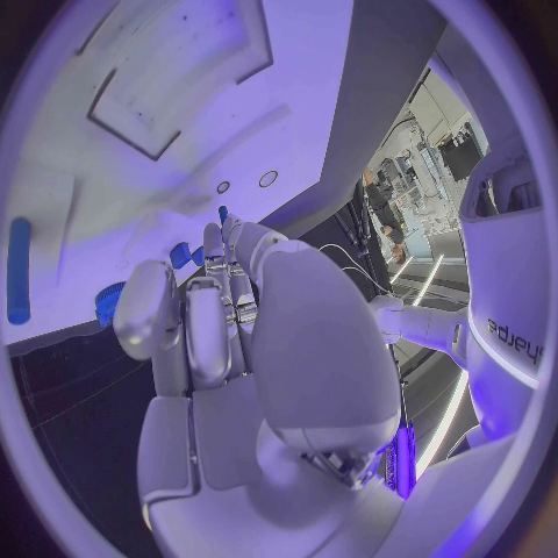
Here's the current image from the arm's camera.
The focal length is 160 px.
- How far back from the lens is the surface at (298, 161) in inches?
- The camera sees the surface at (298, 161) at a depth of 6.3 in.
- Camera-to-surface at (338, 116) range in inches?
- The z-distance from the camera to the surface at (338, 116) is 4.7 in.
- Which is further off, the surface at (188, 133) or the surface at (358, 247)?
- Between the surface at (358, 247) and the surface at (188, 133), the one that lies farther from the camera is the surface at (358, 247).
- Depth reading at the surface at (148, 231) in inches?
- The surface at (148, 231) lies at roughly 4.4 in from the camera.
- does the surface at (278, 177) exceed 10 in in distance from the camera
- No.
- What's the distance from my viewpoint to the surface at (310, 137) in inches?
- From where the picture was taken, the surface at (310, 137) is about 5.2 in away.
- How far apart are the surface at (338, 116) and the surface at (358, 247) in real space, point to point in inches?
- The segment joining the surface at (338, 116) and the surface at (358, 247) has a length of 23.6 in.
